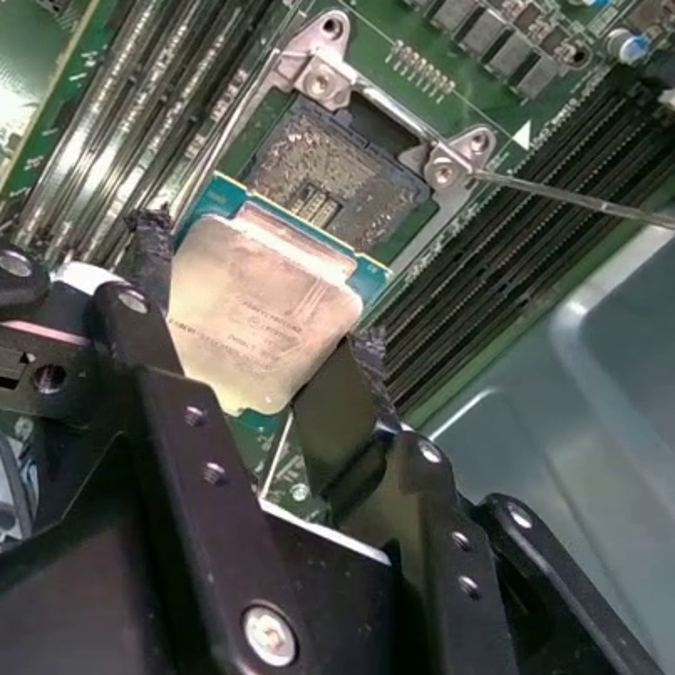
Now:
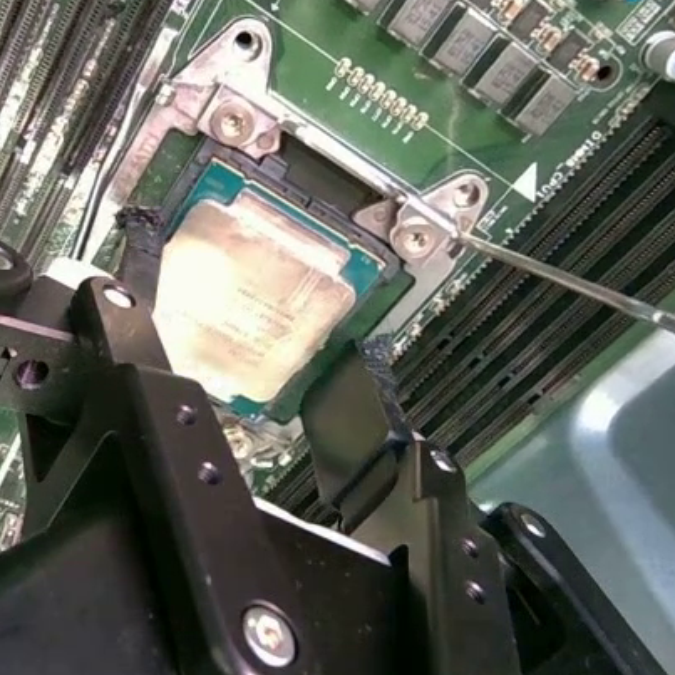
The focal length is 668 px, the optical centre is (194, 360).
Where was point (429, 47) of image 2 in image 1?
[459, 34]
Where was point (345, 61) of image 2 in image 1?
[399, 42]
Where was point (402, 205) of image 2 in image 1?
[434, 147]
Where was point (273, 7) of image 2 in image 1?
[352, 2]
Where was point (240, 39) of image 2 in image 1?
[327, 24]
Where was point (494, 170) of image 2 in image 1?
[500, 125]
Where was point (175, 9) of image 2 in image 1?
[284, 2]
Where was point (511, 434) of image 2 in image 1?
[506, 334]
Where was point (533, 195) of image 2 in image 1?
[527, 145]
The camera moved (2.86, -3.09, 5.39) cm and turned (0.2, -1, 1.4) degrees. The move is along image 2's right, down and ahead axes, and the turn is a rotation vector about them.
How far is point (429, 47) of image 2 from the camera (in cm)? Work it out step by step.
Match in image 1: (459, 34)
Lens distortion: small
Without the rotation = (459, 34) rotated by (-0.2, 1, -1.4) degrees = (464, 28)
Shift in x = 464 - 429 = 35 px
Pixels from centre = 464 - 194 = 270 px
Depth = (focal length * move right - pixels from centre * move ahead) / shift = (668 * 2.86 - 270 * 5.39) / 35 = (1910.48 - 1455.3) / 35 = 455.18 / 35 = 13.0 cm
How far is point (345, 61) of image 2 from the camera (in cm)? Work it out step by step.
Match in image 1: (399, 42)
Lens distortion: small
Without the rotation = (399, 42) rotated by (-0.2, 1, -1.4) degrees = (404, 38)
Shift in x = 404 - 345 = 59 px
Pixels from centre = 404 - 194 = 210 px
Depth = (focal length * move right - pixels from centre * move ahead) / shift = (668 * 2.86 - 210 * 5.39) / 59 = (1910.48 - 1131.9) / 59 = 778.58 / 59 = 13.2 cm
